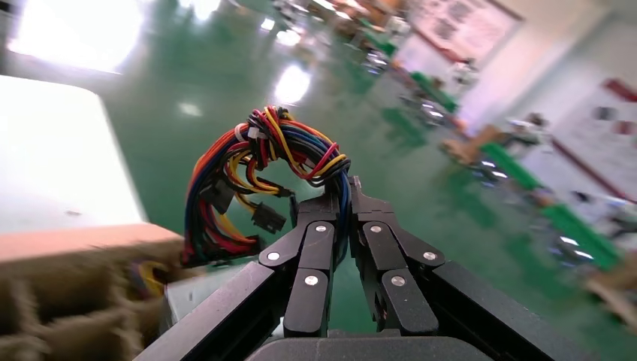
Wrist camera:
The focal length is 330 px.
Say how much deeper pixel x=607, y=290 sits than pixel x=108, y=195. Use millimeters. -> About 3307 millimeters.
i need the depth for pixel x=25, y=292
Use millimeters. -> About 383 millimeters.
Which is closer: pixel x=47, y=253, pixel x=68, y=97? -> Pixel x=47, y=253.
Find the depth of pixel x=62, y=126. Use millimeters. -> About 867 millimeters.
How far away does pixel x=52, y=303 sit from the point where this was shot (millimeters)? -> About 421 millimeters.
